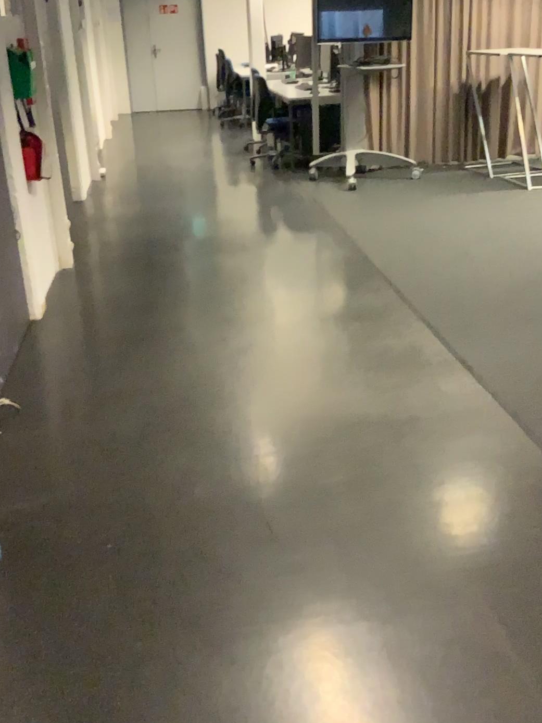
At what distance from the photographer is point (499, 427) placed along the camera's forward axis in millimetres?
3135

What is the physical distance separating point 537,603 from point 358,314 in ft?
7.59

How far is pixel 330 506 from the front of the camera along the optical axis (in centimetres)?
270

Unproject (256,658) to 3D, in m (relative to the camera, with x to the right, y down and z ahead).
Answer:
(-0.03, 0.73, 2.08)

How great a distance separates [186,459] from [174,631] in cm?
90

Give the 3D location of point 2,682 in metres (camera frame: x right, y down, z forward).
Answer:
(-0.64, 0.77, 2.05)

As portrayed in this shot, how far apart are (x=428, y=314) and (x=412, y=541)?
2.00m

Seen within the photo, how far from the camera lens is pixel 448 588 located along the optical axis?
2292 millimetres

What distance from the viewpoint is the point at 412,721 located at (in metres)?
1.88

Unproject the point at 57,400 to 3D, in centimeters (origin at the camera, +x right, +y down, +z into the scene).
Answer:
(-89, 16, 351)

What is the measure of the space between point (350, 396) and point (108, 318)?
160cm

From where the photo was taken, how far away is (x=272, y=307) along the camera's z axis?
4501mm

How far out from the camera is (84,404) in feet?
11.4

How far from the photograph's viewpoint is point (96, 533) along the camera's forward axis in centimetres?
261

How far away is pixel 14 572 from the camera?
2449 millimetres

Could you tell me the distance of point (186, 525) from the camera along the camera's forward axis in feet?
8.64
